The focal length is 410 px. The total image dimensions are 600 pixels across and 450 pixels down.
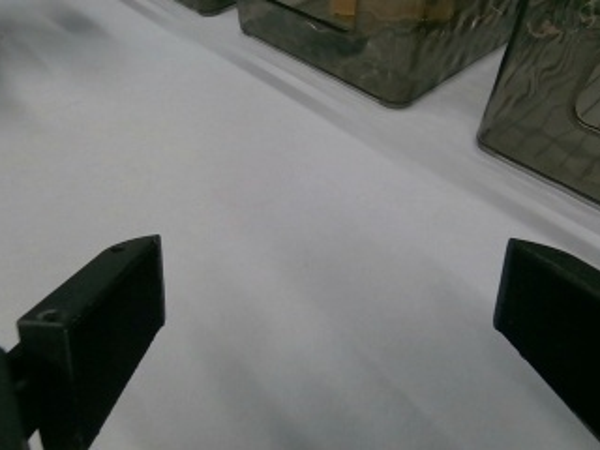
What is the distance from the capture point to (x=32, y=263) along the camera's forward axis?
0.167m

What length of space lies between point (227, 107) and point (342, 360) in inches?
6.30

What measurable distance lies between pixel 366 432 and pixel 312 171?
0.384 ft

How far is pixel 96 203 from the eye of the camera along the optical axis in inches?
7.41

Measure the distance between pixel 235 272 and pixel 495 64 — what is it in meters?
0.211

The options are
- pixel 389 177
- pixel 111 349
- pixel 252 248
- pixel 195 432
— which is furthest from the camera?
pixel 389 177

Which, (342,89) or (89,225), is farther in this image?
(342,89)

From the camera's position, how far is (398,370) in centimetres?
13.4

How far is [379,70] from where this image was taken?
220 mm

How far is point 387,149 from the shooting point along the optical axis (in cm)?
20.6

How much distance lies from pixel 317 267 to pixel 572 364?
0.317 feet

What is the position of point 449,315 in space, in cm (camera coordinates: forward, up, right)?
(14.7, -3.3, 5.3)

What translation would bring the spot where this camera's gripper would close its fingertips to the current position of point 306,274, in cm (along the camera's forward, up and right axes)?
(4.8, -1.1, -0.3)

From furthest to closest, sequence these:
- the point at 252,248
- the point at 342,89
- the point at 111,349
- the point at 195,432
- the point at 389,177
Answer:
1. the point at 342,89
2. the point at 389,177
3. the point at 252,248
4. the point at 195,432
5. the point at 111,349

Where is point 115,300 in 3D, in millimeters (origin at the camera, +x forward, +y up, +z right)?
(72, -14, -33)

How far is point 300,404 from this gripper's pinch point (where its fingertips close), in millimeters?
51

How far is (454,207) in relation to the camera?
0.591ft

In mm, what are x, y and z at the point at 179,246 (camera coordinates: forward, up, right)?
(171, -9, -51)

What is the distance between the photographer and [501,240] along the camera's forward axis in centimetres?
16.8

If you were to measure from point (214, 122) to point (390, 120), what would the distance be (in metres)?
0.097

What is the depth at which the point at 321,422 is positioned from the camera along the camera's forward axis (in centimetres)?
12.5

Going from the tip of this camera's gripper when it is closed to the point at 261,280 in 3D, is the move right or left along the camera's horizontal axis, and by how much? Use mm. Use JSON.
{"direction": "left", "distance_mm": 21}

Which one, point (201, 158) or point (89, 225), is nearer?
point (89, 225)

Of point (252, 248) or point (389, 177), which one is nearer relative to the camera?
point (252, 248)

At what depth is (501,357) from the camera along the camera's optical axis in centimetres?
13.6

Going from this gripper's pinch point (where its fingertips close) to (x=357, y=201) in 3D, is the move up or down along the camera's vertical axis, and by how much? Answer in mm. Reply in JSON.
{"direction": "up", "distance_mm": 19}

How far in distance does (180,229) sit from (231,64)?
0.141m
